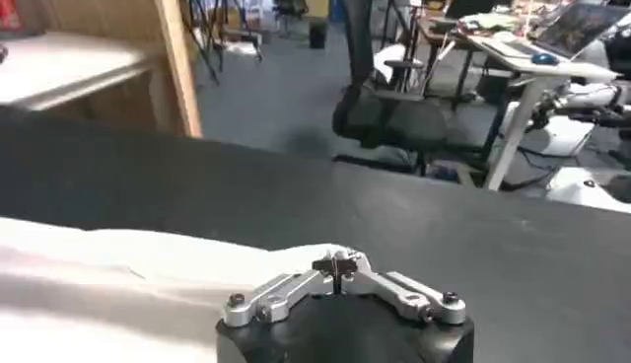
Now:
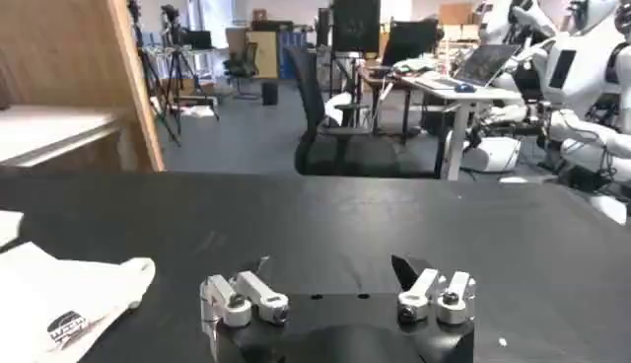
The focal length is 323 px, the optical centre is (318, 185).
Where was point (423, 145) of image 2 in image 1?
[476, 113]
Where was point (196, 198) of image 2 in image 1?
[207, 180]
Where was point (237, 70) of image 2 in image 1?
[285, 6]
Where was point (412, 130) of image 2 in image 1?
[467, 95]
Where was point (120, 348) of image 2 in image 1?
out of view
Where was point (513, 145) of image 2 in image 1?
[585, 129]
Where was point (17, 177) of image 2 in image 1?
[25, 123]
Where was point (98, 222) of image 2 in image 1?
[92, 199]
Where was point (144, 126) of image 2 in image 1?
[174, 69]
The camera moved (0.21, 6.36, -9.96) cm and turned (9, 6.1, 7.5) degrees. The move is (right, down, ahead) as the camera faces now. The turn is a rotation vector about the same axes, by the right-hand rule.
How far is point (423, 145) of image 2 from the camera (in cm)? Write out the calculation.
Same point in image 1: (476, 113)
Lens distortion: small
With the camera's turn undone = (476, 113) rotated by (-9, -6.1, -7.5) degrees = (425, 150)
Shift in y = 150 - 145 = 5 px, too small to triangulate
Depth by eye ≈ 329.4 cm
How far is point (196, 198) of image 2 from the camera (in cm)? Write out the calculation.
Same point in image 1: (207, 180)
Lens distortion: small
With the camera's turn undone = (207, 180) rotated by (-9, -6.1, -7.5) degrees = (169, 250)
Shift in y = 250 - 198 = 52 px
Pixels from centre = 250 - 185 = 65 px
Depth = (focal length · move down - pixels from centre · move ahead) / shift = (323 · 6.36 - 65 · (-9.96)) / 52 = (2054.28 - (-647.4)) / 52 = 2701.68 / 52 = 52.0 cm
